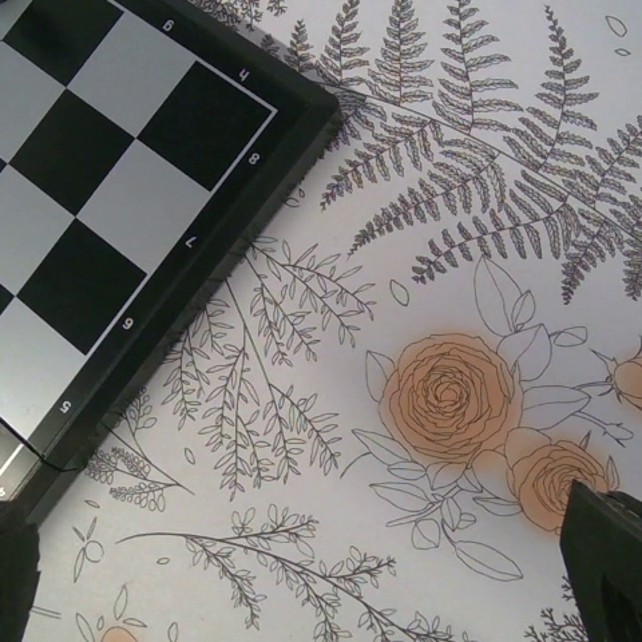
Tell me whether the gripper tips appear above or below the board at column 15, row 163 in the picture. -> below
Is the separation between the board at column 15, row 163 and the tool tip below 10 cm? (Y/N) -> N
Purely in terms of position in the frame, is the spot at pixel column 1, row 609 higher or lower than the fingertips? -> lower
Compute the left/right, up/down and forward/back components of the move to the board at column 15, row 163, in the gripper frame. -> 9.8 cm to the left / 3.9 cm up / 11.8 cm forward
